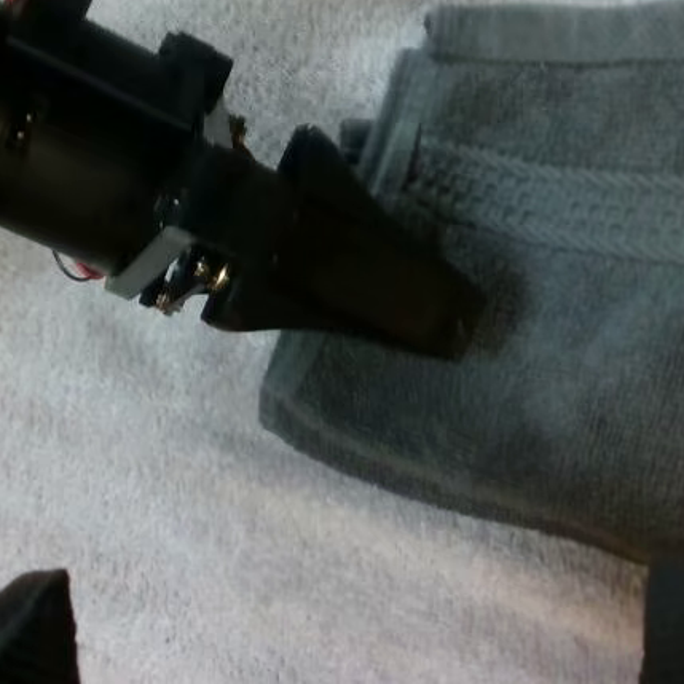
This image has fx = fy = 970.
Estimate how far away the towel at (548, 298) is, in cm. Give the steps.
Physical size ≈ 17.1 cm
Endpoints: (488, 516), (630, 6)
Size in the image = √((630 - 488)² + (516 - 6)²) = 529 px
Depth = focal length × physical size / size in the image = 970 × 17.1 / 529 = 31.4 cm
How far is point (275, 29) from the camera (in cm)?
38.3
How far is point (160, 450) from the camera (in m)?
0.37
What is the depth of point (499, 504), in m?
0.30
